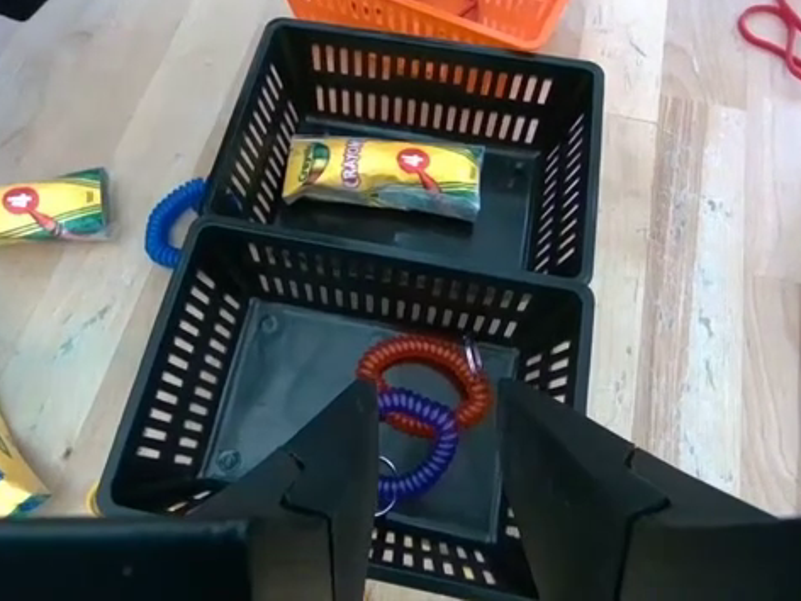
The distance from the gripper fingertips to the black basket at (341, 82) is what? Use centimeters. around 20.9 centimeters
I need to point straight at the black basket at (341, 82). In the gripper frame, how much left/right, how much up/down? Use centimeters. left 3.1 centimeters and up 6.4 centimeters
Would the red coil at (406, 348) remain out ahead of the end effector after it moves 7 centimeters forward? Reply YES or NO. YES
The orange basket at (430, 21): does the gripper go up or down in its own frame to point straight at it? up
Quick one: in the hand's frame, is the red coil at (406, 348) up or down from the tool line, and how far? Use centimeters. down 4.6 centimeters
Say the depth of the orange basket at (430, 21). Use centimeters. around 25.6 centimeters
